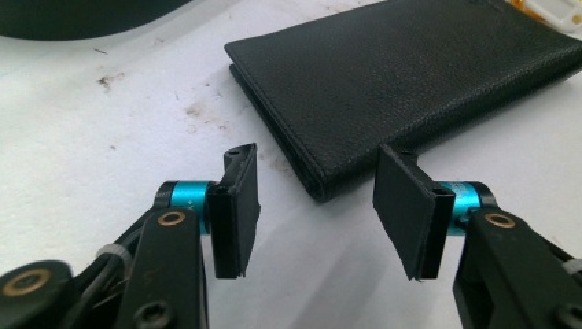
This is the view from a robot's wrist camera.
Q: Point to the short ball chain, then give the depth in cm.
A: I can't find the short ball chain in this picture.
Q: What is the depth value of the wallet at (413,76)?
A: Depth: 14.7cm.
